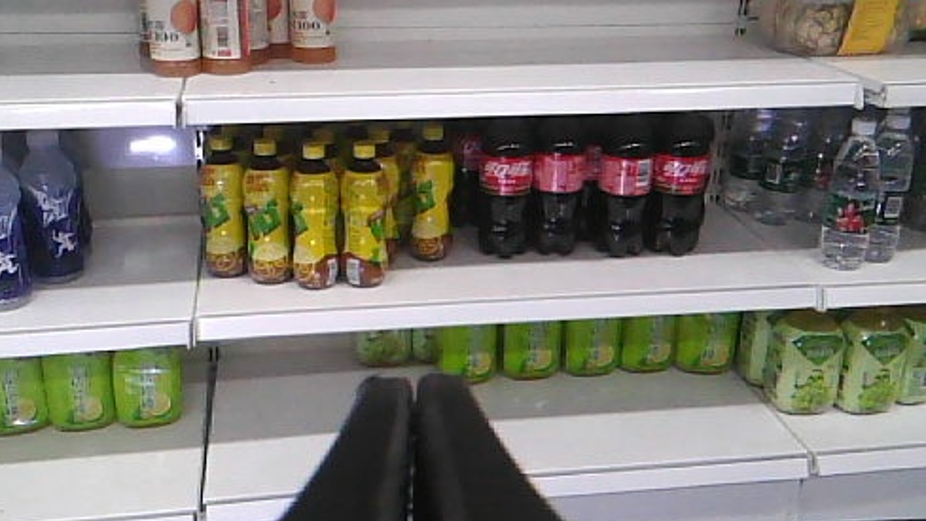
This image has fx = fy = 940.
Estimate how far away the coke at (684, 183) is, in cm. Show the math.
Actual size ≈ 7.8 cm
Opposite edges: (652, 180), (704, 186)
Apparent size = √((704 − 652)² + (186 − 180)²) = 52 px
Distance from the camera = focal length × actual size / apparent size = 940 × 7.8 / 52 = 141.0 cm
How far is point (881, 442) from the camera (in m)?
1.434
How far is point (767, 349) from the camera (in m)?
1.507
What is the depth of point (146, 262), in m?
1.397
